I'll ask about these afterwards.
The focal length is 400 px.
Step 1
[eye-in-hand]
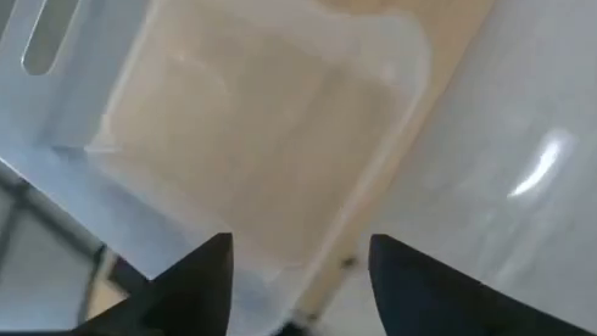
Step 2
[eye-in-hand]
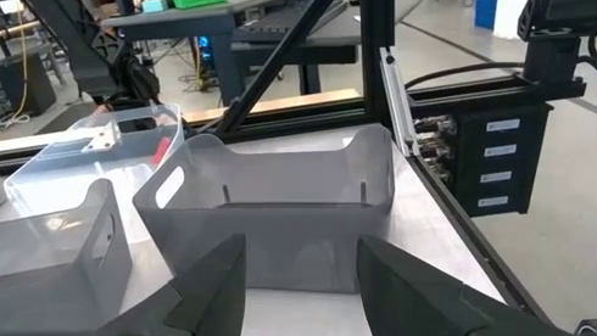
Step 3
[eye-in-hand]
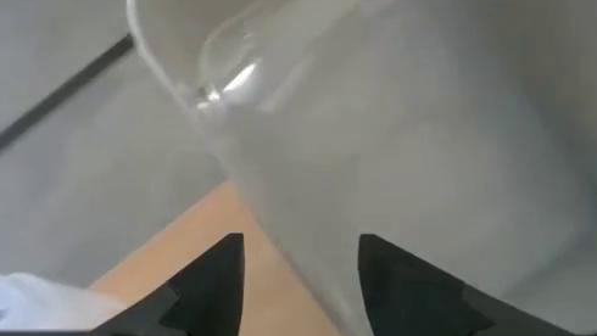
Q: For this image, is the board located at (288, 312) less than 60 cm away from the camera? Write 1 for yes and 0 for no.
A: 1
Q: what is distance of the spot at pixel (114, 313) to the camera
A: approximately 24.1 cm
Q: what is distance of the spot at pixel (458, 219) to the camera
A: approximately 21.9 cm
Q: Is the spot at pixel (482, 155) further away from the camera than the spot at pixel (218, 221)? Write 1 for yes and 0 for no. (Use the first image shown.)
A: 1
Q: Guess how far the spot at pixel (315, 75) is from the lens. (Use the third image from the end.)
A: approximately 24.3 cm
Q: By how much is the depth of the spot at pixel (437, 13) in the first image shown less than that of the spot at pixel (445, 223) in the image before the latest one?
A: 14.4 cm
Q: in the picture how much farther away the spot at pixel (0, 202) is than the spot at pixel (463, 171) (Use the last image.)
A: approximately 89.5 cm
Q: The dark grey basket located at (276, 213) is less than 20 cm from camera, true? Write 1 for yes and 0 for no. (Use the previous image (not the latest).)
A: 0
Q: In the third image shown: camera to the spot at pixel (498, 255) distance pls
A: approximately 21.6 cm
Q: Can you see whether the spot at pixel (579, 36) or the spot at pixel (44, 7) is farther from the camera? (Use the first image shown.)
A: the spot at pixel (579, 36)
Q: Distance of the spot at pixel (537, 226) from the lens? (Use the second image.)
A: approximately 152.4 cm
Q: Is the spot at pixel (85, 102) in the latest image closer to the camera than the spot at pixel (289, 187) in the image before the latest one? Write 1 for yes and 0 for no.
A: 0
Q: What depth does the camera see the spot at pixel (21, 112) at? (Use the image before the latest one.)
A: approximately 341.0 cm
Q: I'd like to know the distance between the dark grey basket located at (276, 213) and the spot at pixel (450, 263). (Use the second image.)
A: approximately 15.2 cm
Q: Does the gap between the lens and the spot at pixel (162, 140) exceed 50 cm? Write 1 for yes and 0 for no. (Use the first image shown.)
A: 0
